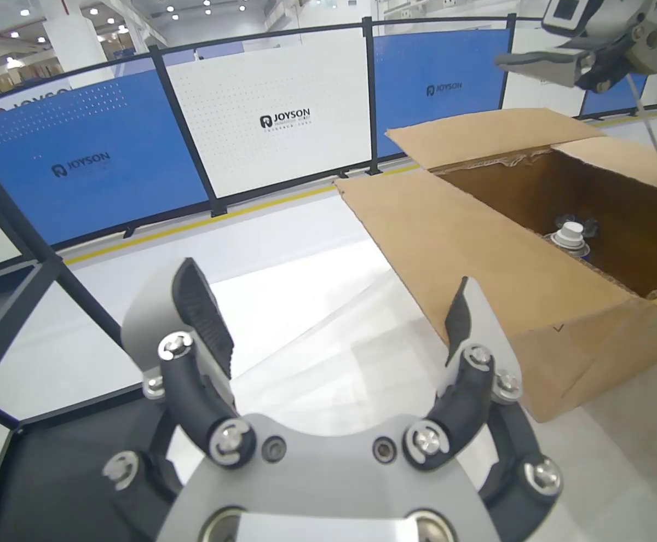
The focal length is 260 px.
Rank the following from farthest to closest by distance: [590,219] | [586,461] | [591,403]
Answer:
[590,219] → [591,403] → [586,461]

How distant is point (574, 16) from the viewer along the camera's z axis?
18.3cm

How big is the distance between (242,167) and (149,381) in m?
2.335

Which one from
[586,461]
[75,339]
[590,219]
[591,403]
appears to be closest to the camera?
[586,461]

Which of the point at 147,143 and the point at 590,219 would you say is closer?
the point at 590,219

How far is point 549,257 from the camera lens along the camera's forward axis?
0.508ft

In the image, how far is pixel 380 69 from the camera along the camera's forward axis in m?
2.080

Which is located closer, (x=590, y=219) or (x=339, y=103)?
(x=590, y=219)

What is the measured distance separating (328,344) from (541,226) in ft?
1.249

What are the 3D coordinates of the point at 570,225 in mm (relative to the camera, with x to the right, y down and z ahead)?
(241, -45, 246)

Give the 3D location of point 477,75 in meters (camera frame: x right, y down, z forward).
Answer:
(1.437, -1.892, 2.368)

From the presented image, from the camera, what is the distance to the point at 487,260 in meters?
0.158

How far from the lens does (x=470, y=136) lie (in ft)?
1.132

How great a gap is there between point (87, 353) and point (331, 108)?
2297mm

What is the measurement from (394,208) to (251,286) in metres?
0.294

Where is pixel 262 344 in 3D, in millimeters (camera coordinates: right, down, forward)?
(-86, 97, 344)

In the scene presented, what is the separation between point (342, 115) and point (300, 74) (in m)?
0.462

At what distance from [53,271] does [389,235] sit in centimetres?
49.5

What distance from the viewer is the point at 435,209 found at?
21.1cm

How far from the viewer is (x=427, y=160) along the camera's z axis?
1.035 ft

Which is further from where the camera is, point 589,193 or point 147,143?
point 147,143

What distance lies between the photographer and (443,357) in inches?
11.66

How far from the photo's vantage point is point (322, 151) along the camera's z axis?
230.5 centimetres
